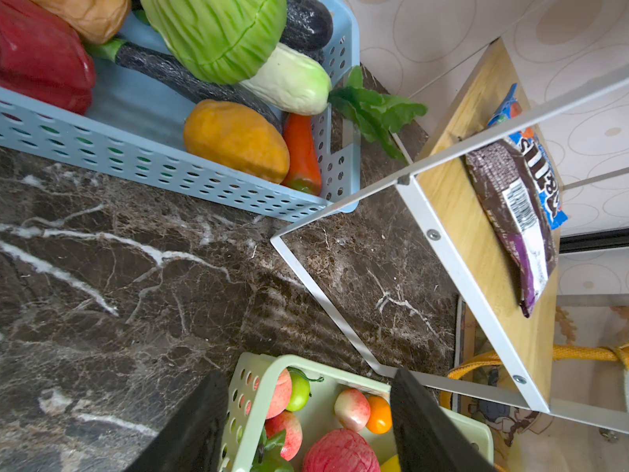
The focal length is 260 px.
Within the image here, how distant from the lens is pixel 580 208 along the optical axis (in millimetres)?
608

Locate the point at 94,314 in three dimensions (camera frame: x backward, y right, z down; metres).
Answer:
(-0.179, -0.153, 0.051)

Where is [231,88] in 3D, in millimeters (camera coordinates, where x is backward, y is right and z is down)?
(-228, -73, -120)

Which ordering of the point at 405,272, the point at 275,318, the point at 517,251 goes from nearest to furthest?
the point at 517,251, the point at 275,318, the point at 405,272

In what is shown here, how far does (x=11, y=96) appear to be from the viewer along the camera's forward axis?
4.42 inches

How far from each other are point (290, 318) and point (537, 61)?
18.99 inches

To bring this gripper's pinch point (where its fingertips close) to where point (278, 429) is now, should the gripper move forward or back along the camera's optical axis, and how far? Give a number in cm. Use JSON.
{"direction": "forward", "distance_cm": 11.3}

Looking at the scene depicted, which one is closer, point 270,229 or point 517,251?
point 517,251

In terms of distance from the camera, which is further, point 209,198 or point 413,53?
point 413,53

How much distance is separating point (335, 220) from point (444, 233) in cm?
18.1

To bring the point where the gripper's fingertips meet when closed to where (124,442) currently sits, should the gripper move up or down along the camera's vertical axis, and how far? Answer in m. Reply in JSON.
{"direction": "down", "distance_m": 0.081}

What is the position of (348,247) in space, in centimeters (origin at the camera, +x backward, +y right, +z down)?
(-33.3, 4.3, 1.4)

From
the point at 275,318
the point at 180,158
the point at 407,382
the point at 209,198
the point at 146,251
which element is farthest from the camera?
the point at 275,318

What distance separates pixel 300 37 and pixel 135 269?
0.240 metres

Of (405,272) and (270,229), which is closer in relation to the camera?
(270,229)

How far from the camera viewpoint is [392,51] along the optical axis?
1.356 feet

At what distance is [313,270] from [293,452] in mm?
153

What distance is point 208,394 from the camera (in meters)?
0.078

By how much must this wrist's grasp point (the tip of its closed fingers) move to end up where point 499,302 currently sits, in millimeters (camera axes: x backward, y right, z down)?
(-85, 126, -10)

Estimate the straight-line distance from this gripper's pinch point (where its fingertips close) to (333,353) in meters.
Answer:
0.210

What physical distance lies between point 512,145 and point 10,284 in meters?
0.336

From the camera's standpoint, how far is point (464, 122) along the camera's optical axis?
198 mm

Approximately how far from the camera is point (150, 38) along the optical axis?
22.5cm

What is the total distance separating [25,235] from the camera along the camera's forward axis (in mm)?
165

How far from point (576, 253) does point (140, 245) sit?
0.945 metres

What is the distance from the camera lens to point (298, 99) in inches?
9.56

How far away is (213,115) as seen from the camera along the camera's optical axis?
0.197 metres
